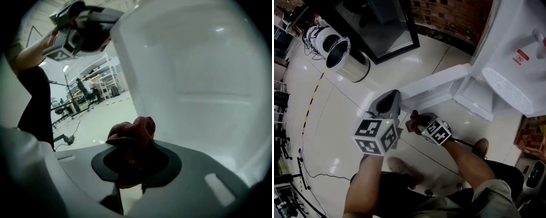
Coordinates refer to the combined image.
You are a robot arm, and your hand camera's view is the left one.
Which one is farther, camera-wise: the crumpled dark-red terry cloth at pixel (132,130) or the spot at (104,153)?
crumpled dark-red terry cloth at pixel (132,130)
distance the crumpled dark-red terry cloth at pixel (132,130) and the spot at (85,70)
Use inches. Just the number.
160
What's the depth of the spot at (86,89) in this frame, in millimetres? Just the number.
1914
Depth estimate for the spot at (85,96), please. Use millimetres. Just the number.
1908
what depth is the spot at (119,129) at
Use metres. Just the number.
0.09
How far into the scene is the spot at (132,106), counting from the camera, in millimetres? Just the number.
864
